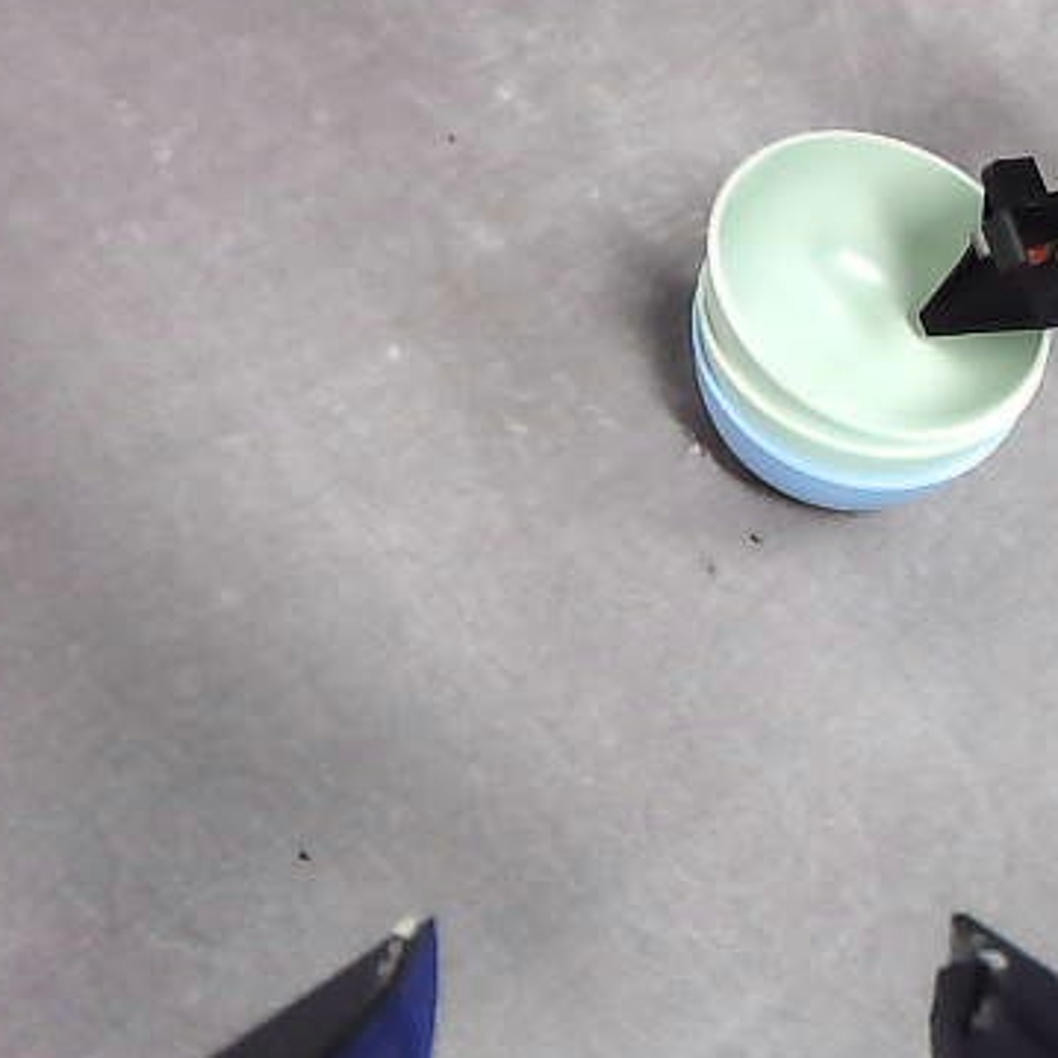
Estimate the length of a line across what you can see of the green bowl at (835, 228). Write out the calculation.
Real size: about 13.8 cm
Opposite edges: (792, 139), (928, 447)
Size in pixels = sqrt((928 - 792)^2 + (447 - 139)^2) = 337 px
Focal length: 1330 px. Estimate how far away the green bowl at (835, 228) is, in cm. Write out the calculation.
Distance = focal length * real size / size in pixels = 1330 * 13.8 / 337 = 54.5 cm
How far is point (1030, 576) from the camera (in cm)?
56.6
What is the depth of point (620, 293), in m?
0.60
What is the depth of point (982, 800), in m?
0.52
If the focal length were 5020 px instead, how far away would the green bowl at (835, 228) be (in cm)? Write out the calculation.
Distance = focal length * real size / size in pixels = 5020 * 13.8 / 337 = 205.6 cm
